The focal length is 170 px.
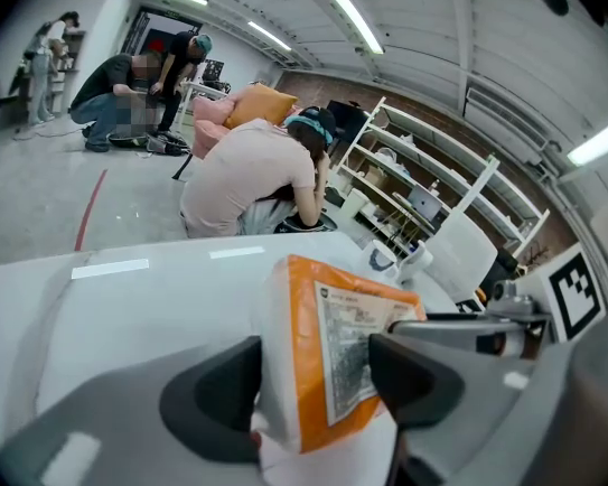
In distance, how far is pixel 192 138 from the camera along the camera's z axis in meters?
1.971

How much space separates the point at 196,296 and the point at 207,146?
1076 mm

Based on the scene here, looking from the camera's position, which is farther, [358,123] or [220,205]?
[358,123]

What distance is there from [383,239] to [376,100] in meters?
2.981

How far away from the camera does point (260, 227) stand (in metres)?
0.670

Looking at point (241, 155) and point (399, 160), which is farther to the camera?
point (399, 160)

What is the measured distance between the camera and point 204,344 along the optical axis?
0.143m

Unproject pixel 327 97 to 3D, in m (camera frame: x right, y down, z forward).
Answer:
(0.536, -3.656, 3.518)

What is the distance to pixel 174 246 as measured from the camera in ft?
0.682

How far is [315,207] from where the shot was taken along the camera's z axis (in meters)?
0.696

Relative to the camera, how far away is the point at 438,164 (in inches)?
71.27

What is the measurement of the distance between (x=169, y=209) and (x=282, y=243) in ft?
2.910

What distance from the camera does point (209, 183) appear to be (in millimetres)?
485

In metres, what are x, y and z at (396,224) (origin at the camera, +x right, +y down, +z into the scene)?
(1.512, -0.317, 2.536)

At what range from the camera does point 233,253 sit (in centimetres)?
25.9

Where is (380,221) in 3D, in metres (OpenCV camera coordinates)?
(1.220, -0.363, 2.565)

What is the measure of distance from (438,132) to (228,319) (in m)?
3.001

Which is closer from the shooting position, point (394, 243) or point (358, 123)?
point (394, 243)

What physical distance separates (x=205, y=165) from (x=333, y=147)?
3.463 metres

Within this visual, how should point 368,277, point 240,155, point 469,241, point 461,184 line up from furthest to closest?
point 461,184
point 469,241
point 240,155
point 368,277

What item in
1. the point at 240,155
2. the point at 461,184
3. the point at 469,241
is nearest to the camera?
the point at 240,155

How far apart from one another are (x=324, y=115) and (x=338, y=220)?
1.623 metres

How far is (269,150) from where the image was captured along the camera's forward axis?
0.490 m
